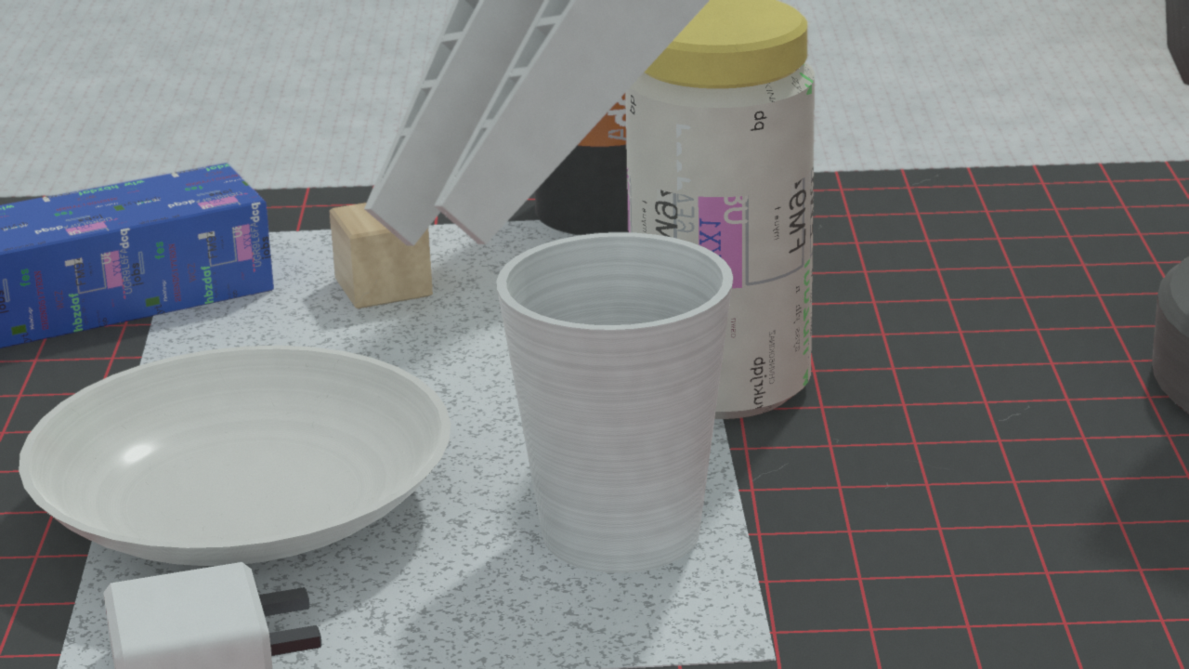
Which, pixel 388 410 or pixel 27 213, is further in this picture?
pixel 27 213

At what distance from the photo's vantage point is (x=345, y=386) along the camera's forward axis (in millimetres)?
823

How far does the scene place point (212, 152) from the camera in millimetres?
3576

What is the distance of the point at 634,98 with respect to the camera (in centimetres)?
79.3

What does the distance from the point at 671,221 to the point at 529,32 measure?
32.4 cm

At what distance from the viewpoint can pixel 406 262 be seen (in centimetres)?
92.1

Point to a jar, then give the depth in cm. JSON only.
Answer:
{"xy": [736, 181], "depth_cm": 78.6}

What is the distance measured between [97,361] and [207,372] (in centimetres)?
7.7

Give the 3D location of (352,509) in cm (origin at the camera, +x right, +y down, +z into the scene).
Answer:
(-7.9, 5.7, 77.1)

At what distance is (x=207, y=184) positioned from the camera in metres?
0.94

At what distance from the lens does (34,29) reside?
13.600 feet

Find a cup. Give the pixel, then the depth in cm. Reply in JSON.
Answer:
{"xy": [617, 390], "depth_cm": 70.3}

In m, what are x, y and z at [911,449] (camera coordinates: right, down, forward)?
(0.108, 0.039, 0.808)

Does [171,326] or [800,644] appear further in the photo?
[171,326]

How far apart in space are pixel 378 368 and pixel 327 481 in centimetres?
4.9

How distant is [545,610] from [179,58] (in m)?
3.38

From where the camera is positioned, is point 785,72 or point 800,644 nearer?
point 800,644

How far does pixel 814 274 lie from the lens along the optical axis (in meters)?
0.94

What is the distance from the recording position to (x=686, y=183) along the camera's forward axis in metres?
0.79
